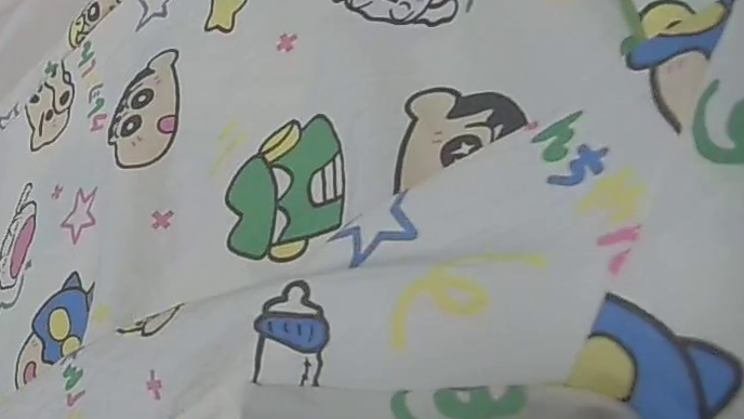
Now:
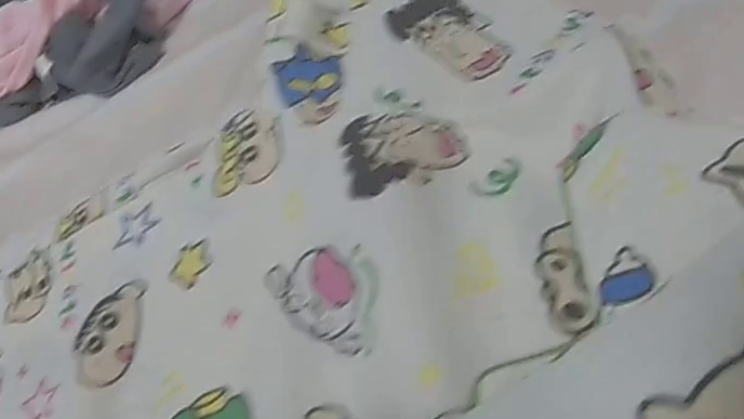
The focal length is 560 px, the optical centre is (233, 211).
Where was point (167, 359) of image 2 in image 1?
[218, 114]
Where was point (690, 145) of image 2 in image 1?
out of view
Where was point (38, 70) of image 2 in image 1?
out of view
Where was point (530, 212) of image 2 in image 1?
out of view
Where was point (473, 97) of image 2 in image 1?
out of view
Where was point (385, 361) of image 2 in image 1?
out of view
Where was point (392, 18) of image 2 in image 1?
out of view
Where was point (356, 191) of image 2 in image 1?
out of view
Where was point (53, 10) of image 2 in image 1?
out of view
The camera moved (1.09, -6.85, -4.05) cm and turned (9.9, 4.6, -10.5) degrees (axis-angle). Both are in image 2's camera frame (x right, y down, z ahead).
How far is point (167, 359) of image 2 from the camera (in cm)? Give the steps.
In image 1: (218, 114)
Lens distortion: small
Corrected for the turn = (218, 114) rotated by (-9.9, -4.6, 10.5) degrees = (183, 206)
Parallax in y = 206 − 359 = -153 px
Pixels from centre = 206 − 211 = -5 px
Depth = (focal length × move down − pixels from centre × move ahead) / parallax = (560 × (-6.85) − (-5) × (-4.05)) / (-153) = (-3836 − 20.25) / (-153) = -3856.25 / (-153) = 25.2 cm
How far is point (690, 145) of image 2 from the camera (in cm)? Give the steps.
In image 1: out of view, so can't triangulate
Estimated depth ≈ 15.1 cm
